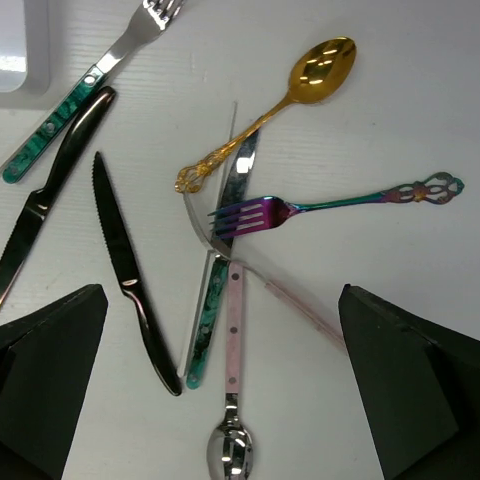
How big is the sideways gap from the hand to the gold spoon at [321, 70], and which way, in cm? Right by 7 centimeters
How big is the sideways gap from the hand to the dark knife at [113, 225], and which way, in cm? Left by 9 centimeters
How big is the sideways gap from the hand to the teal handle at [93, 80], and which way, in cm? Left by 10 centimeters
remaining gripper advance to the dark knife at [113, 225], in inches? ~5 inches
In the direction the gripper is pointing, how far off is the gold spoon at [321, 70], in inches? ~7 inches
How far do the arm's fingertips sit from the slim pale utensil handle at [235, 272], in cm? ~18 centimeters
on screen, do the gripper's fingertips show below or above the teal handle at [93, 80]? Below
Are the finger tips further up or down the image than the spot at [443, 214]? Down
